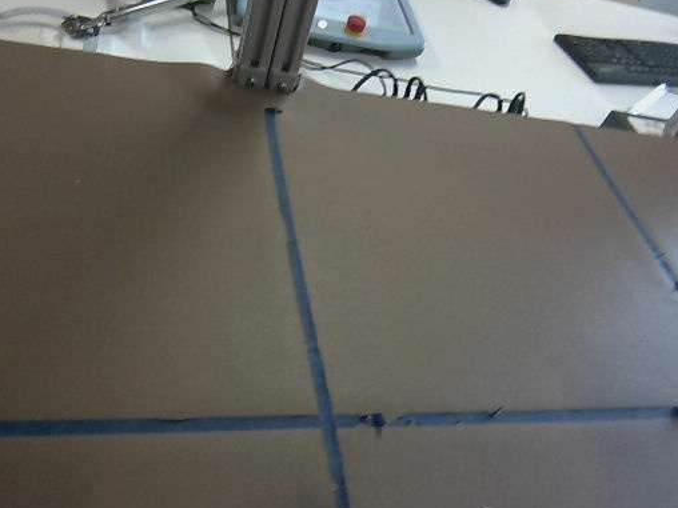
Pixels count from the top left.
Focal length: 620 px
Compare the depth of pixel (x=649, y=370) and pixel (x=27, y=431). Which is farther? pixel (x=649, y=370)
Checking: how far is pixel (x=466, y=343) from my camera right now in meters? Leave out the unit. 0.499
Give me the depth of pixel (x=617, y=120). Use meters. Leave out the unit. 0.927
Estimate the distance from the camera to pixel (x=647, y=18). Use meters. Leave out the unit. 1.474
I'm wondering how far pixel (x=649, y=370) is from pixel (x=647, y=18). Use meters. Leave out the unit. 1.225
What is the depth value of pixel (x=441, y=123) in meters? Leave out the unit. 0.705
